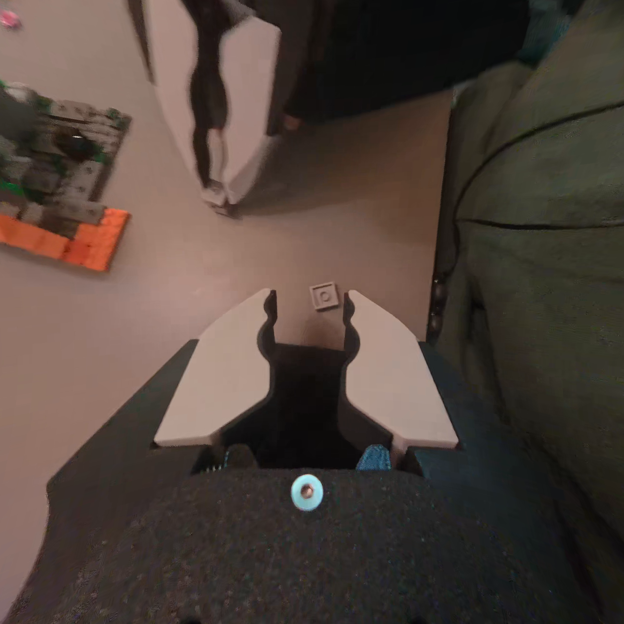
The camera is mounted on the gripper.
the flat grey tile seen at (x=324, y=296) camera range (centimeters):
17.3
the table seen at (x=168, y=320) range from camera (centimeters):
18.3
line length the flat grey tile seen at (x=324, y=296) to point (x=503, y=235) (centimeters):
10.1
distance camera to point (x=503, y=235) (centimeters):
12.8
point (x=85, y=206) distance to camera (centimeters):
19.7
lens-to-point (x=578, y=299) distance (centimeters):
10.1
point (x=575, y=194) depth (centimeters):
10.4
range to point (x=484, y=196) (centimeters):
14.3
